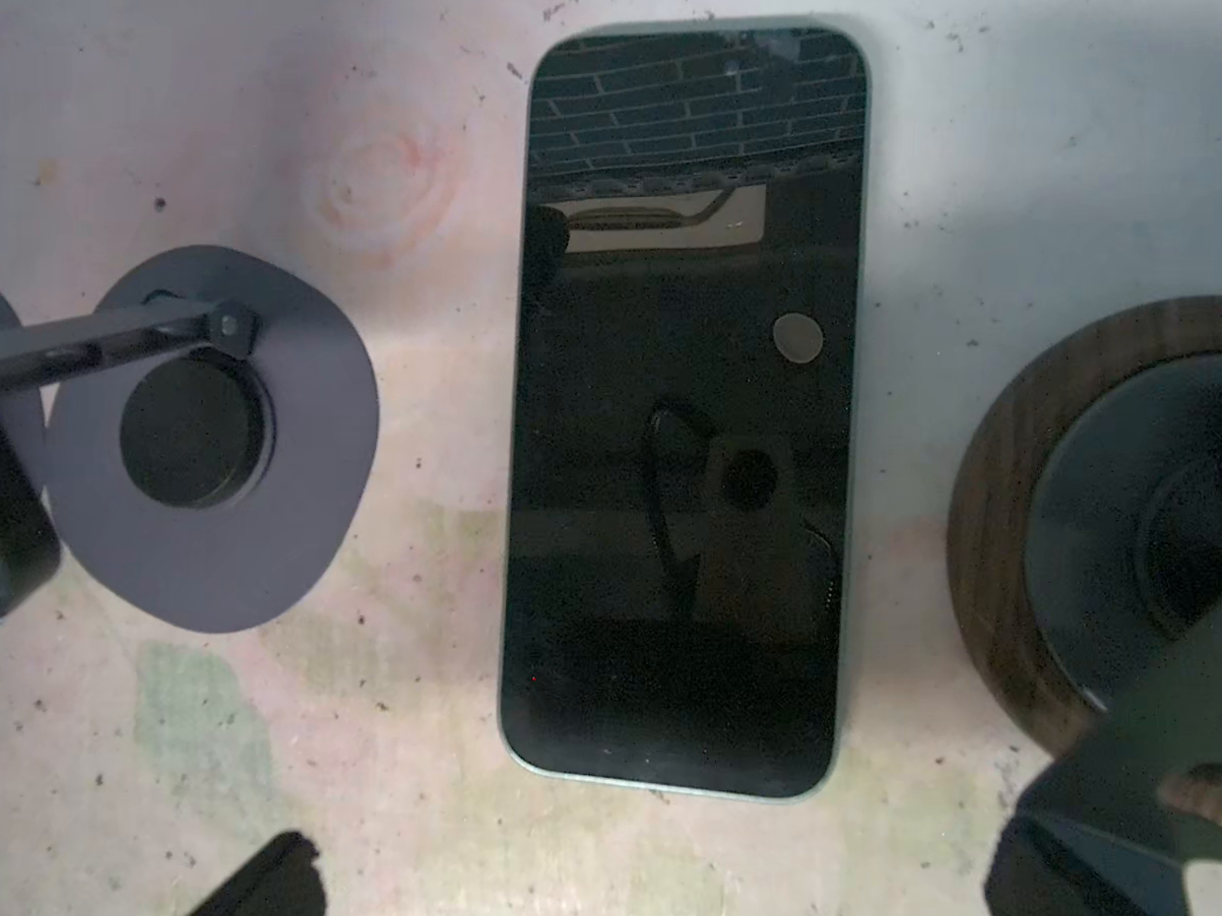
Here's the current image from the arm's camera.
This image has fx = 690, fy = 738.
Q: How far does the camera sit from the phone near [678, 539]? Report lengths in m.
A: Around 0.143 metres.
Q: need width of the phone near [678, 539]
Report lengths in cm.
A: Around 7.0 centimetres.
